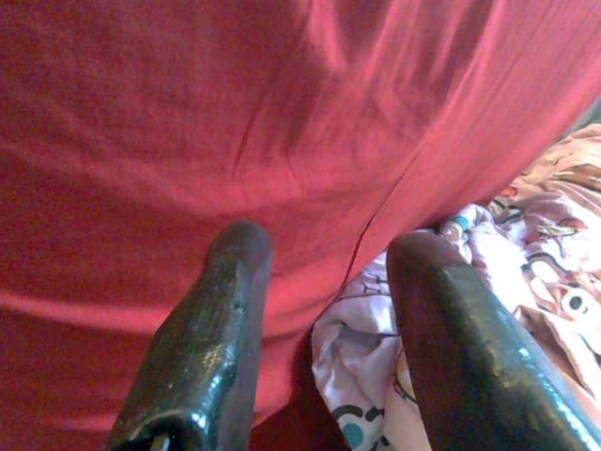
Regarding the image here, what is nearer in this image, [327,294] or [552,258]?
[327,294]

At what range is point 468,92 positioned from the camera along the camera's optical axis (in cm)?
24.1

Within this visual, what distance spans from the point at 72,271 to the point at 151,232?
0.031 meters

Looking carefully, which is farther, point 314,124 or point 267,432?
point 267,432

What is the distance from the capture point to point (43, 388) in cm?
17.4

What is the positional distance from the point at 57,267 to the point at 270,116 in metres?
0.097

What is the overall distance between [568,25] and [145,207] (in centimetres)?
35.7

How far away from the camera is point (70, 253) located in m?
0.136

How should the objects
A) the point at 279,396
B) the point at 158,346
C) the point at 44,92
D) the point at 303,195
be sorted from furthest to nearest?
1. the point at 279,396
2. the point at 303,195
3. the point at 44,92
4. the point at 158,346

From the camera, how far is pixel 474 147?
35.9cm

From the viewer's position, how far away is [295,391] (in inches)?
16.88

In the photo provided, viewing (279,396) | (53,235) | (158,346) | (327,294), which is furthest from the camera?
(279,396)

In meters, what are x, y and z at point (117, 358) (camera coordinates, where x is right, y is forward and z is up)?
(-0.089, 0.183, -0.064)

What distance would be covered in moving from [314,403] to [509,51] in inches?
15.44

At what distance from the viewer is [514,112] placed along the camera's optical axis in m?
0.367

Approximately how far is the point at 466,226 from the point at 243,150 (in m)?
0.523

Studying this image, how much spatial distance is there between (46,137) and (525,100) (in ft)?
1.304

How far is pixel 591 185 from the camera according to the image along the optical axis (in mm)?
840

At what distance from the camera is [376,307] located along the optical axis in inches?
17.16

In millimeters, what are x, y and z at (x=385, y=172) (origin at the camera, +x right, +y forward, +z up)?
(53, 233, 33)

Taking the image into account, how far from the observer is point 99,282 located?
150 millimetres

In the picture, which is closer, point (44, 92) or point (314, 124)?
point (44, 92)

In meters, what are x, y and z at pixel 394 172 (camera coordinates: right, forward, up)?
(0.061, 0.242, 0.035)
